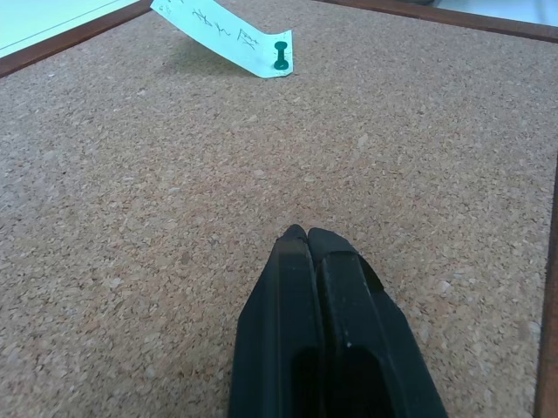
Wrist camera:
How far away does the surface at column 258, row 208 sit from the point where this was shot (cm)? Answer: about 12.0 cm
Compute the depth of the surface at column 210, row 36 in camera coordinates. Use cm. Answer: about 17.6 cm
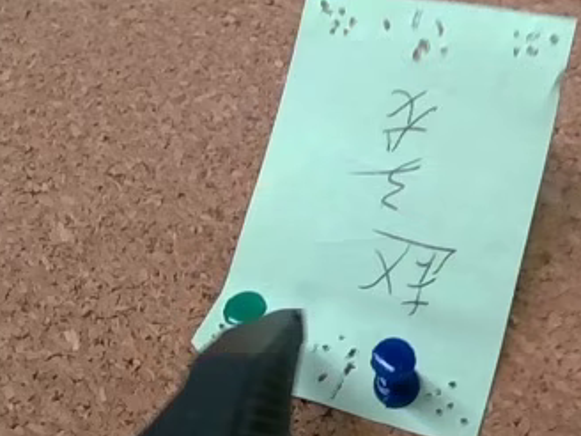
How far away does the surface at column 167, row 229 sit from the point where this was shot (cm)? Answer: about 14.0 cm
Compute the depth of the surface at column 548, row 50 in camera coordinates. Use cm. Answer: about 11.3 cm
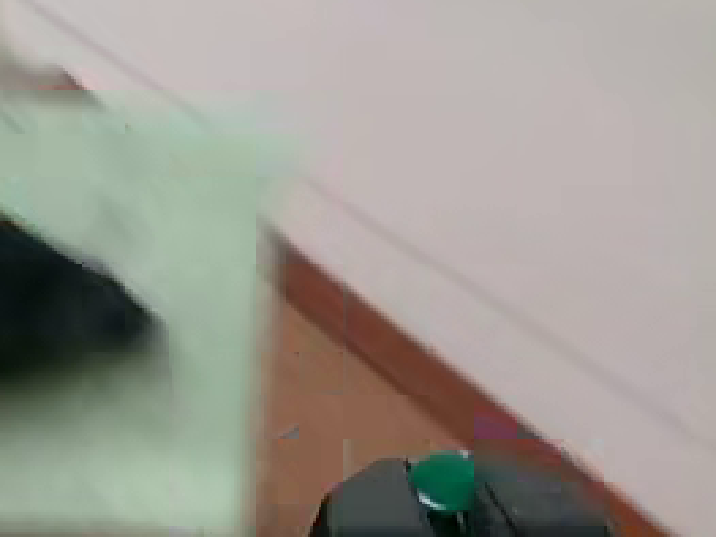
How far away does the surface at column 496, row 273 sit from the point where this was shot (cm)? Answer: about 37.8 cm
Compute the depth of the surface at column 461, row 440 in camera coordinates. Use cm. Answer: about 28.0 cm
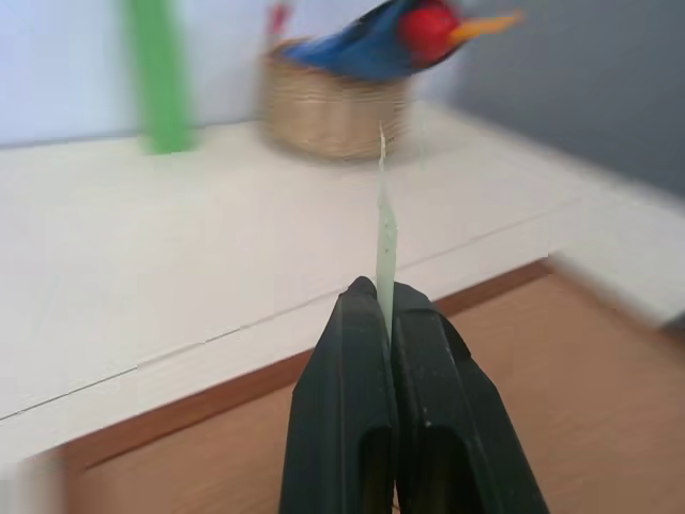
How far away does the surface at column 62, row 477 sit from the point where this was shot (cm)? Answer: about 19.7 cm
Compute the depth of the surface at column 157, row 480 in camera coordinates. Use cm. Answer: about 19.7 cm
